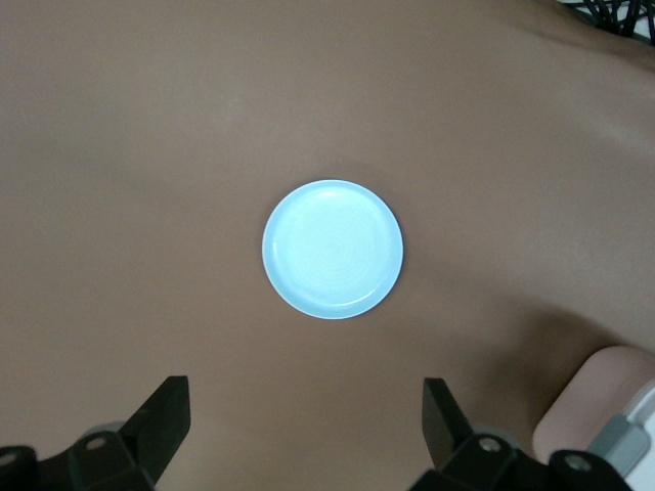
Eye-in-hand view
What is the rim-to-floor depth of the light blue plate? Around 10 mm.
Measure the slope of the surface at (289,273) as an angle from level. Around 6°.
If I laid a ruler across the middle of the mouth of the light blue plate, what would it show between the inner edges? Around 171 mm.
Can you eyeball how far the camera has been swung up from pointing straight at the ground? Around 9°.
